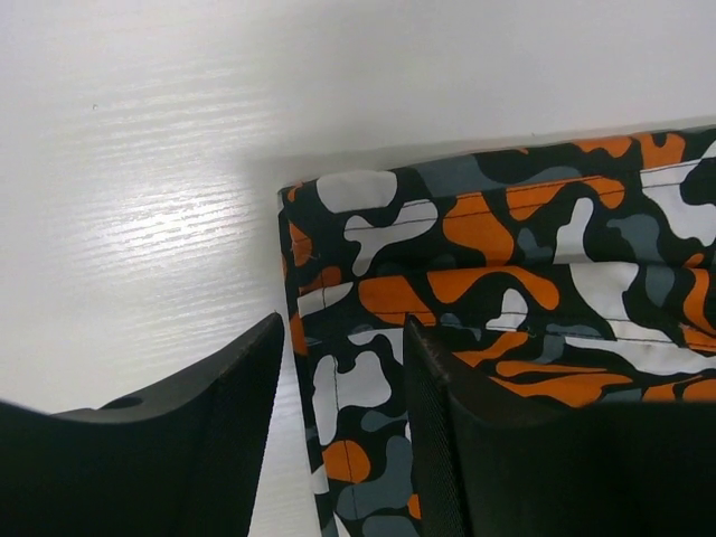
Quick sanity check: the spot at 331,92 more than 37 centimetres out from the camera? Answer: No.
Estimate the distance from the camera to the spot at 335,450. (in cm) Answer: 19.3 centimetres.
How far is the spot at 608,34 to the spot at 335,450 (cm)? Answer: 20.4 centimetres.
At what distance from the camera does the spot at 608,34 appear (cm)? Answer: 17.0 centimetres.
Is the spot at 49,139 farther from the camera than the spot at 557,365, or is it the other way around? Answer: The spot at 557,365.
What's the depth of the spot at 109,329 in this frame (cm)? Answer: 17.9 centimetres.
